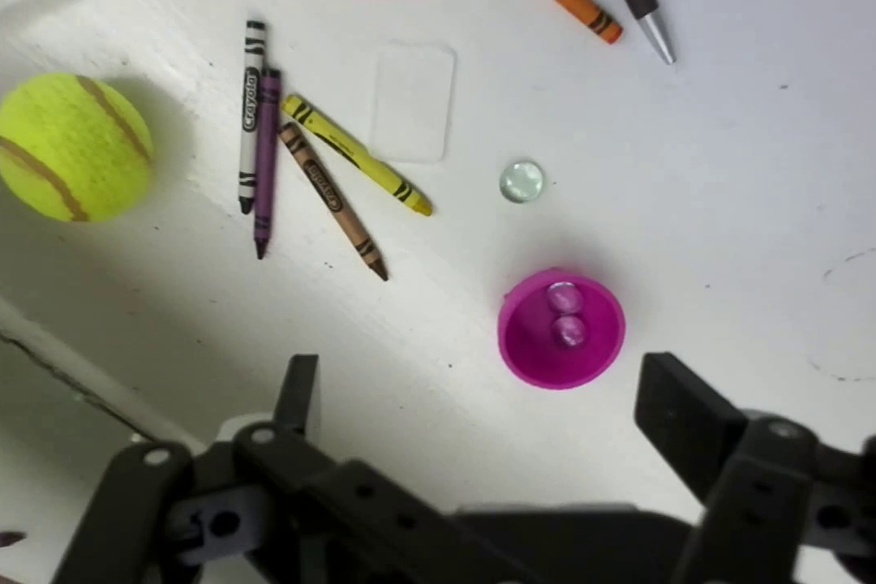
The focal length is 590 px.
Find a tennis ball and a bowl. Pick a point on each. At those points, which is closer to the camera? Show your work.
Tennis ball: at (73, 148), depth ~ 24.3 cm
Bowl: at (532, 337), depth ~ 31.4 cm
Comparison: 24.3 < 31.4
Closer: tennis ball
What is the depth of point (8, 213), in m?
0.317
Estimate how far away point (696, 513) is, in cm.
35.7
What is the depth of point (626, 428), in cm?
33.9
